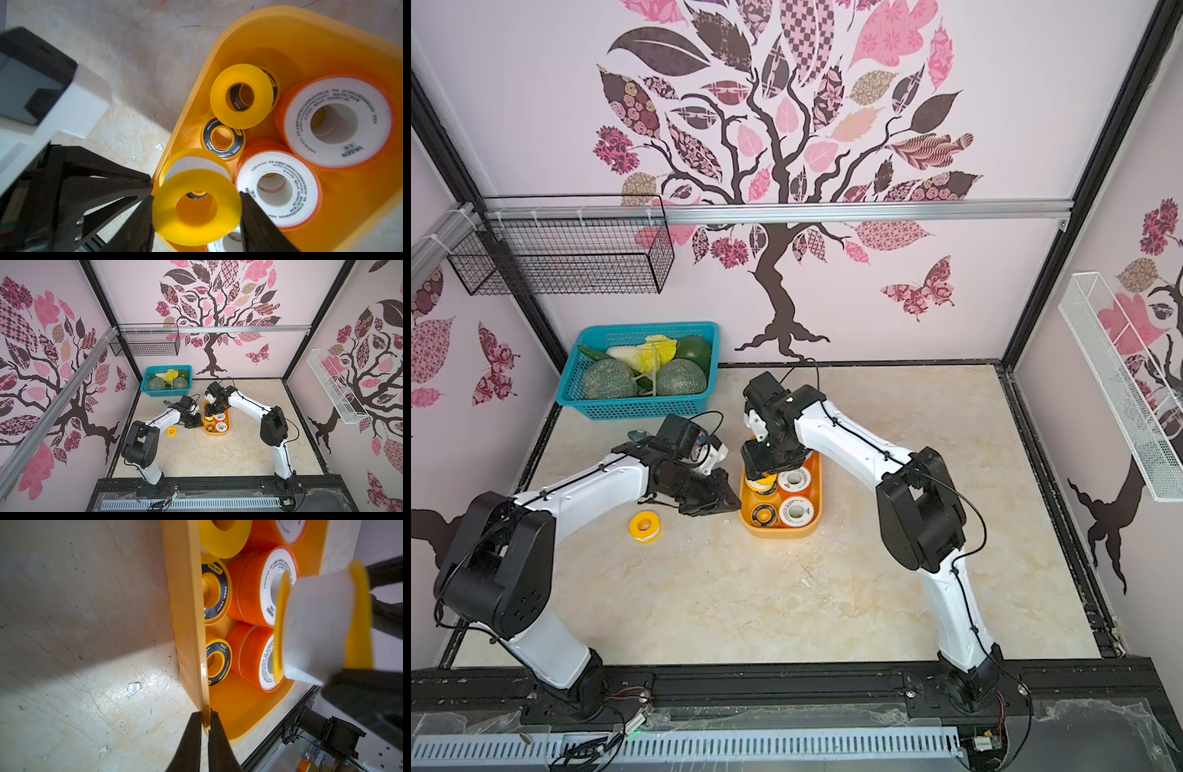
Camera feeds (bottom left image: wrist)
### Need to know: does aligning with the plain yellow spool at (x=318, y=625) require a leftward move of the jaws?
no

